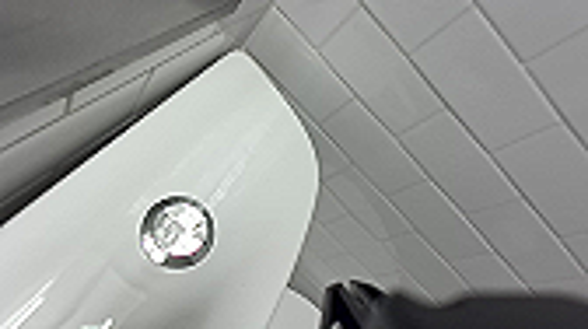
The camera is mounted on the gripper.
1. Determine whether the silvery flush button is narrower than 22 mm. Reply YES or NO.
NO.
